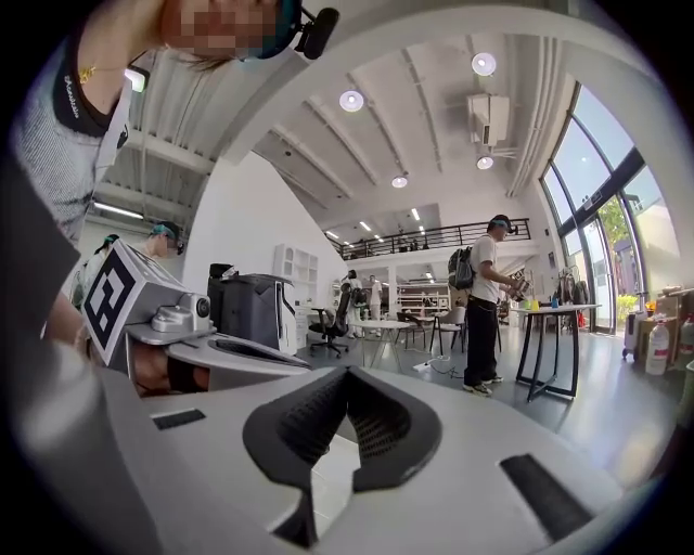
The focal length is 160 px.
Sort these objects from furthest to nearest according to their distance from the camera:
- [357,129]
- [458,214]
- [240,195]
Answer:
[458,214] → [357,129] → [240,195]

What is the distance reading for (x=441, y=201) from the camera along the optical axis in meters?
5.494

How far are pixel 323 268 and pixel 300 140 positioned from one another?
4.607 meters

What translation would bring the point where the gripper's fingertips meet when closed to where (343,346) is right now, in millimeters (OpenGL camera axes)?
(-79, -1033, -2525)

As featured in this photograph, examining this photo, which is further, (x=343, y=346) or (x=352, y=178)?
(x=352, y=178)

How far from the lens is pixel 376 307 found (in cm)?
438.7

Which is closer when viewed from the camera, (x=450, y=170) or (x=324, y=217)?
(x=450, y=170)

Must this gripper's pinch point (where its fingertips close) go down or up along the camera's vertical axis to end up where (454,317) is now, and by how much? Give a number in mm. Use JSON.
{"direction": "down", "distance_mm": 504}

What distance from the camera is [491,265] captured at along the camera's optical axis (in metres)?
1.105

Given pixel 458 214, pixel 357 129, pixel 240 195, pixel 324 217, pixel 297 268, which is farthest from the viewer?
pixel 324 217

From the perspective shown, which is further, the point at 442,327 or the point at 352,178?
the point at 352,178

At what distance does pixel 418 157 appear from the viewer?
4838mm

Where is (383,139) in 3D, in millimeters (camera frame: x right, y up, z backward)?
(1153, 4698, -4358)

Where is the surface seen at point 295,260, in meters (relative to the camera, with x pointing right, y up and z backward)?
(-1.047, 0.409, -3.148)

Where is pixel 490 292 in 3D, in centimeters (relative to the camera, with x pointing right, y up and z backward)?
(123.9, -9.4, -116.5)

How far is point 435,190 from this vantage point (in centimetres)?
557.0

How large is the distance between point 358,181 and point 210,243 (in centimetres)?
669.3

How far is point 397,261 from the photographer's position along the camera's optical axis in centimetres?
601.4

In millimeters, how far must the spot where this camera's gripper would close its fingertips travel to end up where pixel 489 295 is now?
1626

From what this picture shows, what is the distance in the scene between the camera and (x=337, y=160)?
17.785ft

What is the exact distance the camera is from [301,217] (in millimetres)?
3588

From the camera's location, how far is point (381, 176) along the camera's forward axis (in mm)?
6036

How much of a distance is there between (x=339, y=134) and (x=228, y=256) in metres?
4.895

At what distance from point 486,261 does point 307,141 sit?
629.4 centimetres

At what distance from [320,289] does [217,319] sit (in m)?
2.581

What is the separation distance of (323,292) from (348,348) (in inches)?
64.06

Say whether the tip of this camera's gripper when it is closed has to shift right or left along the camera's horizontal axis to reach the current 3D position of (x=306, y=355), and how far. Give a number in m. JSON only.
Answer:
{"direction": "left", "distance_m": 0.637}
